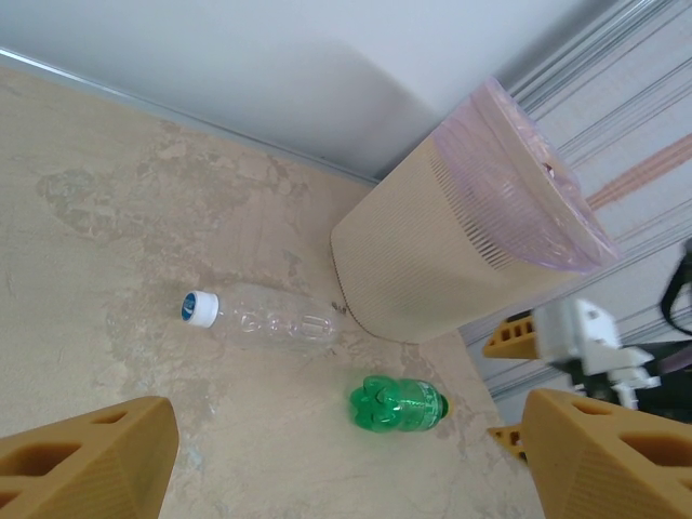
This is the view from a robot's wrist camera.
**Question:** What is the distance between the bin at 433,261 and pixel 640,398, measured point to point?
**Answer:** about 9.5 inches

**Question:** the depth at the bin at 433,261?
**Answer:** about 19.1 inches

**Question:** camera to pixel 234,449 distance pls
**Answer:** about 14.2 inches

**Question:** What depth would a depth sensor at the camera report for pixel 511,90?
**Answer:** about 32.2 inches

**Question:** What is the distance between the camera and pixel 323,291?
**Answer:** about 22.4 inches

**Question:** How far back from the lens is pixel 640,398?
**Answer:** about 11.4 inches

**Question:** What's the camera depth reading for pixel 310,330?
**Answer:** about 16.9 inches

